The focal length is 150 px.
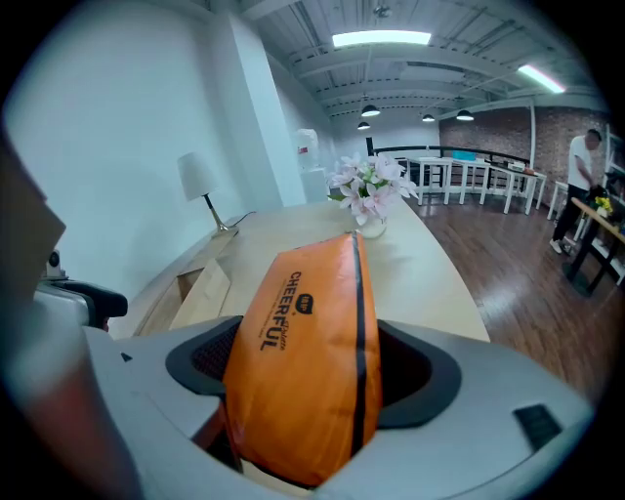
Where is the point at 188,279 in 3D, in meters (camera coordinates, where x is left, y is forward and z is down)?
(0.280, 0.277, 0.072)

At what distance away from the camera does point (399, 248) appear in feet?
0.99

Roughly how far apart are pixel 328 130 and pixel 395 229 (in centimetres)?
555.2

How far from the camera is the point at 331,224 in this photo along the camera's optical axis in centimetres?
46.9

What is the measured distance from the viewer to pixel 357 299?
84mm

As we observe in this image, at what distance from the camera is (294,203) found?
4.290 ft

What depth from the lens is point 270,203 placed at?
1127 mm

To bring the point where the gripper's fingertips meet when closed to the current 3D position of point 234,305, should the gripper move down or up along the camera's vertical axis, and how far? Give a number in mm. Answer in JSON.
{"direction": "down", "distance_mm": 62}

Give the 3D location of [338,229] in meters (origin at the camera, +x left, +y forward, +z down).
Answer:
(-0.078, 0.426, -0.054)

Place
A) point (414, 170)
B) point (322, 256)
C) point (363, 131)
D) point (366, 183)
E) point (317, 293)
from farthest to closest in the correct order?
point (363, 131), point (414, 170), point (366, 183), point (322, 256), point (317, 293)

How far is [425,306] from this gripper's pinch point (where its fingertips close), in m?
0.20

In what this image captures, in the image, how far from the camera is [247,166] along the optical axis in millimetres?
989

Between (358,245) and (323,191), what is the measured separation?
1642 millimetres

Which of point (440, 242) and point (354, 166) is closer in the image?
point (354, 166)

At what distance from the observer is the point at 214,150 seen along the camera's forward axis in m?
0.76

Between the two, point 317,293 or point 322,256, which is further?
point 322,256

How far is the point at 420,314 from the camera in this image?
177 millimetres

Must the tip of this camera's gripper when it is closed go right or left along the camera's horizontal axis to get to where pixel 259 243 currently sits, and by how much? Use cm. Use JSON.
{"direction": "left", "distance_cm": 16.4}

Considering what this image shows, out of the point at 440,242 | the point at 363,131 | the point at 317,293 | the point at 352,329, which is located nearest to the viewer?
the point at 352,329

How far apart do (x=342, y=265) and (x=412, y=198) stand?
302.6cm

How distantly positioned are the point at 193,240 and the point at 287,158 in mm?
1021

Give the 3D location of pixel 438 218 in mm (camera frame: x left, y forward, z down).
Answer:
(-1757, 1646, -414)

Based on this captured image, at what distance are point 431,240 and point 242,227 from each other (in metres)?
0.71

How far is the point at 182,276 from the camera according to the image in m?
0.27

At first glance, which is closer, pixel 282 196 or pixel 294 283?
pixel 294 283

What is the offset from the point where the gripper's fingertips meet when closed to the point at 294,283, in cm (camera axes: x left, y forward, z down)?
(0.6, 0.1, -2.7)

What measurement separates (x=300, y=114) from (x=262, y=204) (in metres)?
2.69
